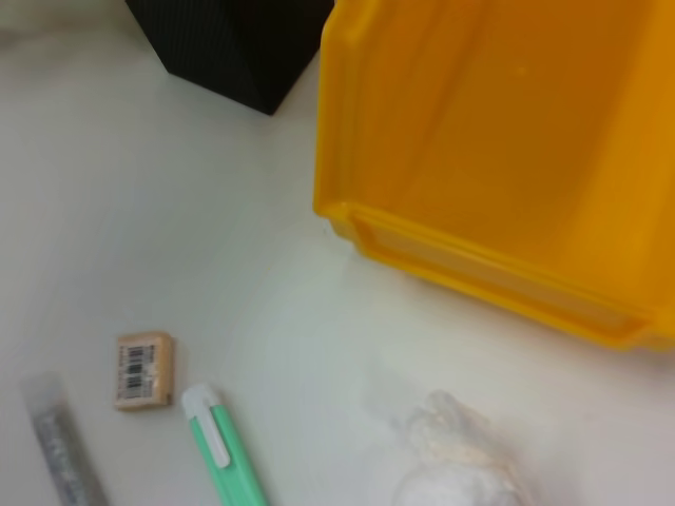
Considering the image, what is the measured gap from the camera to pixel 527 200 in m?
0.298

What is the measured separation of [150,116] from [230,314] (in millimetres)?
131

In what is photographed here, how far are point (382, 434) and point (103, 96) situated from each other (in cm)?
24.7

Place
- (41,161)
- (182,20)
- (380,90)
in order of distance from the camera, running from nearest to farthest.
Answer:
1. (380,90)
2. (182,20)
3. (41,161)

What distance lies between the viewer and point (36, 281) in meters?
0.321

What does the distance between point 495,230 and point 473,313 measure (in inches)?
1.63

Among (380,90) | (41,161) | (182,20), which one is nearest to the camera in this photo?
(380,90)

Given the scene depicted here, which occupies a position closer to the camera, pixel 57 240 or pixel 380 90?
pixel 380 90

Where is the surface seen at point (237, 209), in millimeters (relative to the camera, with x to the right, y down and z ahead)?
(-54, -23, 322)

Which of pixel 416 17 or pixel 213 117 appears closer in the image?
pixel 416 17

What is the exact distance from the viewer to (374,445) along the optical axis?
0.265 metres

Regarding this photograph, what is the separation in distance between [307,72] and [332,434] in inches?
7.63

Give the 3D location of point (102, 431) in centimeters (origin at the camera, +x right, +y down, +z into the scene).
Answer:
(-10.6, 7.8, 28.3)

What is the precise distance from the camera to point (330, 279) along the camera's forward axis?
0.978 ft

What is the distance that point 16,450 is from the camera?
286 millimetres

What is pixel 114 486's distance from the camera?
273 millimetres

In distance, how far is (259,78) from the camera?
31.7cm

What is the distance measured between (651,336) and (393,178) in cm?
12.5

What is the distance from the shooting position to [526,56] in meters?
0.329

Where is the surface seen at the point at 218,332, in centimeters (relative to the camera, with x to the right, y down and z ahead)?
(-5.8, 3.6, 29.5)

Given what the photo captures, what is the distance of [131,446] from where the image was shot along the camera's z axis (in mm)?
279

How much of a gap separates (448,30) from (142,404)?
215 mm
